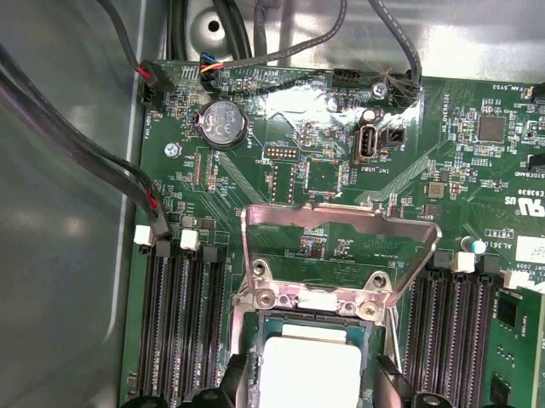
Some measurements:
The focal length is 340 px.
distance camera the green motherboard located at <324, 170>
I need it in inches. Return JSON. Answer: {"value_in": 6.1}
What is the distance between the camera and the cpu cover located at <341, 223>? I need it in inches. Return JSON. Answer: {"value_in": 6.1}
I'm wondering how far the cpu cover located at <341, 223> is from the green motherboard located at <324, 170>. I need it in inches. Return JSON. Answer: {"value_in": 1.0}
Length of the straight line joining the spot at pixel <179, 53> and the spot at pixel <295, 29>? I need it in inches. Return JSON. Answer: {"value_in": 2.3}
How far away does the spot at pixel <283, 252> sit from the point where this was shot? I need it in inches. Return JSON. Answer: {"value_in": 6.2}
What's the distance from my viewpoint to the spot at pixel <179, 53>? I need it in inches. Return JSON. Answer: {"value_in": 6.4}
